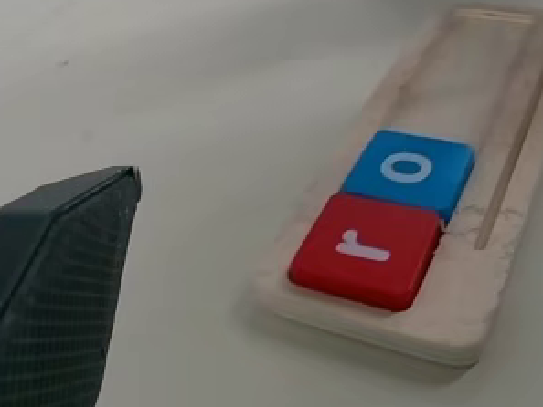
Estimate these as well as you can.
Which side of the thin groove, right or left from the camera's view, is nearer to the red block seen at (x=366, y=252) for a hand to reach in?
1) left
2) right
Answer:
1) left
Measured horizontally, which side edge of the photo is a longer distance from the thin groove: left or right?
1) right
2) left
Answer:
2) left
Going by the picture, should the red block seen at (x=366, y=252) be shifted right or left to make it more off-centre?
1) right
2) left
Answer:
1) right
